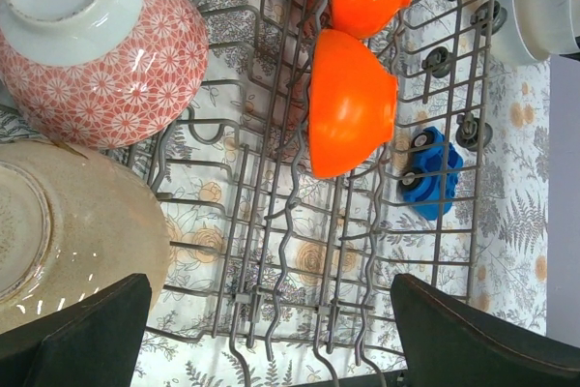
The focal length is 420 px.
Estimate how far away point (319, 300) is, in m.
0.37
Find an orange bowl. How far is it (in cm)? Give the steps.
Location: (352, 115)
Edge pixels: (350, 170), (355, 39)
Apparent size = sqrt((355 - 350)**2 + (170 - 39)**2) = 131 px
Physical size ~ 9.3 cm
Depth = focal length * physical size / apparent size = 420 * 9.3 / 131 = 29.8 cm
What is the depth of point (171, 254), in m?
0.30
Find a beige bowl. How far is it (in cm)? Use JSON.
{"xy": [36, 223], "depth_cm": 16.2}
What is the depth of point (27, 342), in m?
0.08
